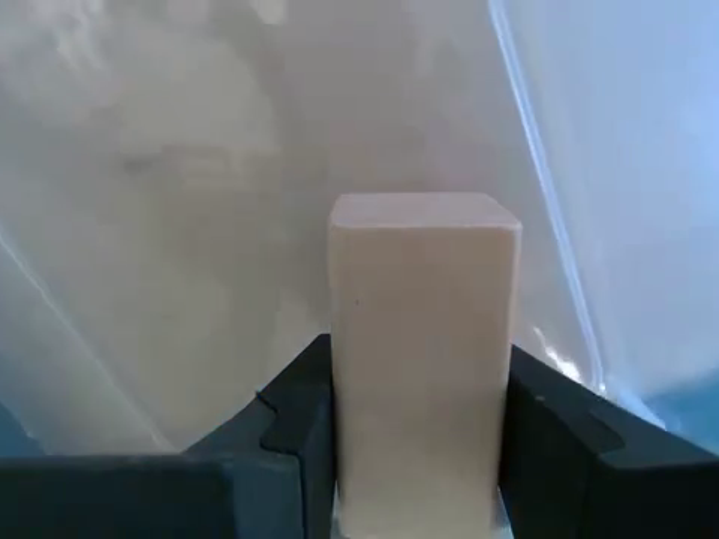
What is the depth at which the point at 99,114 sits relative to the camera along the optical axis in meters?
0.101

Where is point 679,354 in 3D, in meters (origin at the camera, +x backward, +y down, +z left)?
(-0.142, 0.025, -0.095)

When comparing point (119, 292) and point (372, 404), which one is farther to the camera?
point (119, 292)

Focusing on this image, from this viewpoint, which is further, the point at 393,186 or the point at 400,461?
the point at 393,186

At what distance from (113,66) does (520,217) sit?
0.096 meters

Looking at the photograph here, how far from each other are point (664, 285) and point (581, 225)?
3.3 centimetres

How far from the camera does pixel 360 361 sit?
0.246 ft

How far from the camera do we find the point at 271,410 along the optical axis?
69mm

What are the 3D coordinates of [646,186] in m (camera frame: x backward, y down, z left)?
(-0.117, -0.020, -0.069)

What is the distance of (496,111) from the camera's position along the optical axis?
10.7 cm

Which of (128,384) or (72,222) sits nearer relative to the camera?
(72,222)

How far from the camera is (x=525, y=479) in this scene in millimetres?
73

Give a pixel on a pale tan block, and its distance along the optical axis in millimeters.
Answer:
(421,345), 74 millimeters

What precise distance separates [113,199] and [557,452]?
102 millimetres

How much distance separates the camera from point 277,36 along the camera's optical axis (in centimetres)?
9.6

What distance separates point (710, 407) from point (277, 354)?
13.8 cm

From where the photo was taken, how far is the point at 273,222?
112mm

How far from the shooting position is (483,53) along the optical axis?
0.102 meters
